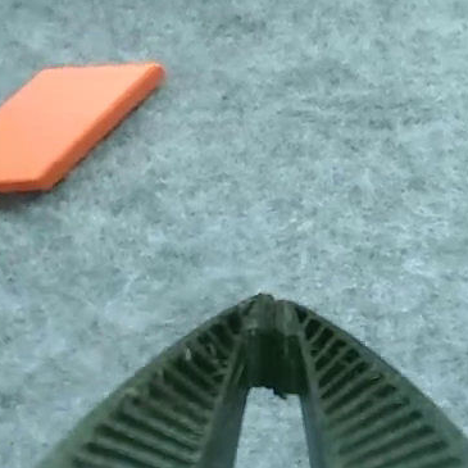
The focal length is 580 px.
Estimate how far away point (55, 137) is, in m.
0.164
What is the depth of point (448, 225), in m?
0.171
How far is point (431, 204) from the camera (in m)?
0.173
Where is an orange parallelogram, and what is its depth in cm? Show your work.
Location: (66, 109)
Edges: (10, 97), (72, 167)
Span in the image = √((72 − 10)² + (167 − 97)²) = 94 px
True span ≈ 2.7 cm
Distance = focal length × true span ÷ span in the image = 580 × 2.7 ÷ 94 = 16.7 cm
